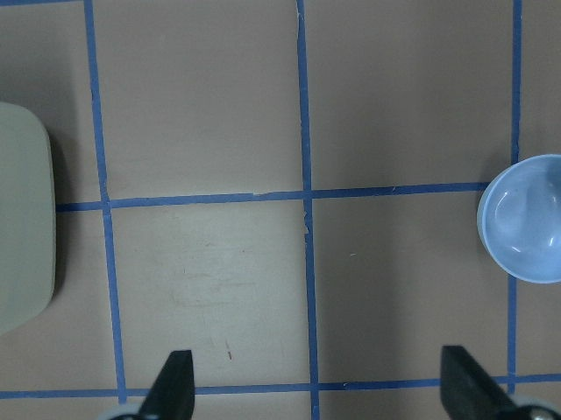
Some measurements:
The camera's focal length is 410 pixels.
Find which of the spot at (121, 315) and the spot at (4, 299) lies farther from the camera.
Answer: the spot at (121, 315)
Can you estimate how far the blue bowl at (526, 219) is from the spot at (159, 348)?
Answer: around 0.47 meters
What is the true 3D distance from the spot at (430, 127) to the spot at (104, 70)?
Answer: around 0.38 meters
How far does the camera sit from the blue bowl at (526, 219)?
Answer: around 0.47 meters
Range to the spot at (104, 70)?
Answer: around 0.47 meters
Say whether the spot at (215, 402) is located less than 0.3 meters from the camera that shot this. (yes/no)
Answer: no
Checking: how far is the spot at (159, 348) from my camera right now?
Answer: around 0.50 meters
what is distance of the spot at (430, 127) to the camera
Answer: around 0.47 meters
